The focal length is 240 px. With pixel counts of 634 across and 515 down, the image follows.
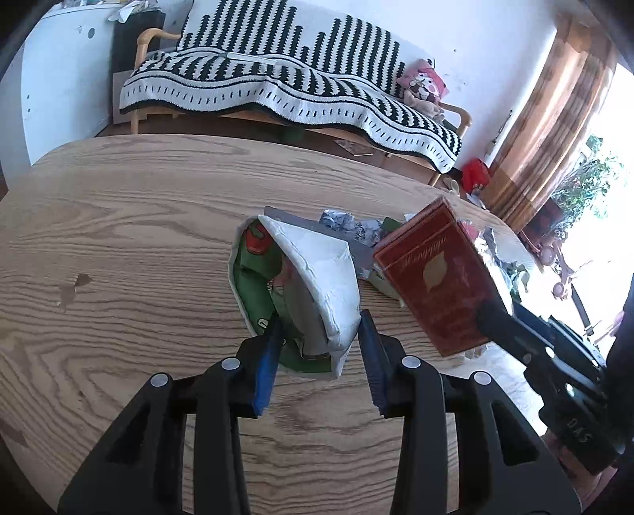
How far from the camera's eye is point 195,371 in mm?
138

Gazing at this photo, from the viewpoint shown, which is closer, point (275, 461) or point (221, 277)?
point (275, 461)

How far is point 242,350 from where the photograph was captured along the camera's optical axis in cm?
8.9

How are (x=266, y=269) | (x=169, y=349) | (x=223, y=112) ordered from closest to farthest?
1. (x=266, y=269)
2. (x=169, y=349)
3. (x=223, y=112)

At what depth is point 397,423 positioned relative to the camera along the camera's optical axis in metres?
0.154

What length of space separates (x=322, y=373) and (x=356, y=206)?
0.821 ft

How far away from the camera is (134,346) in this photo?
5.06 inches

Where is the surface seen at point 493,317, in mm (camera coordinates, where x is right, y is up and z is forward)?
(96, -33, 105)

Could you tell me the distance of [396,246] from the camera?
134mm

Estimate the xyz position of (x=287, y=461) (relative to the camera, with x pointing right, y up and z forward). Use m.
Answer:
(-0.020, -0.134, 0.117)

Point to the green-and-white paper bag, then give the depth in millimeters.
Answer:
[301,277], 91 millimeters

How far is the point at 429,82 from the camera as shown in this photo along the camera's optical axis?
44.10 inches

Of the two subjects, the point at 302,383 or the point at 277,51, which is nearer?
the point at 302,383

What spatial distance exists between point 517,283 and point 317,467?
0.377 metres

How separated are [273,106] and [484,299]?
0.952m

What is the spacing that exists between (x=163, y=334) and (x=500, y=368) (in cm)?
35.8

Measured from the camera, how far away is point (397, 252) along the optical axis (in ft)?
0.441

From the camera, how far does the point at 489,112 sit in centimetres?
156.0
